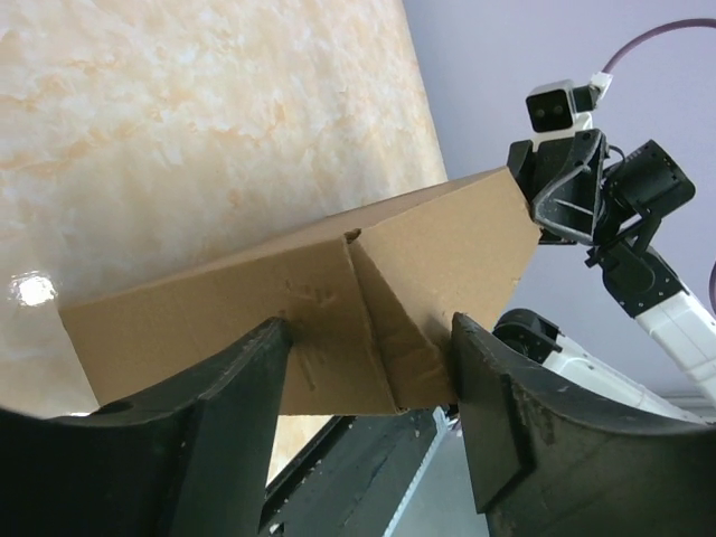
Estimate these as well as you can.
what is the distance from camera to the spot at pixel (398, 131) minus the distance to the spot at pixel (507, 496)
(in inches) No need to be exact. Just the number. 21
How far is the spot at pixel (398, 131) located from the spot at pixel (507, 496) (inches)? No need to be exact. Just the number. 23
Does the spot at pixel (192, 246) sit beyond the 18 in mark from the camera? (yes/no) no
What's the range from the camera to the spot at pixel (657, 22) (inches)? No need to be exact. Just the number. 25
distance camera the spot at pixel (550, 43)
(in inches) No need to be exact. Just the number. 27
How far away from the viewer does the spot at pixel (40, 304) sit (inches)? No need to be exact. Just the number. 8
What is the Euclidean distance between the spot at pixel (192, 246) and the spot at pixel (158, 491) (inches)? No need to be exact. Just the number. 10
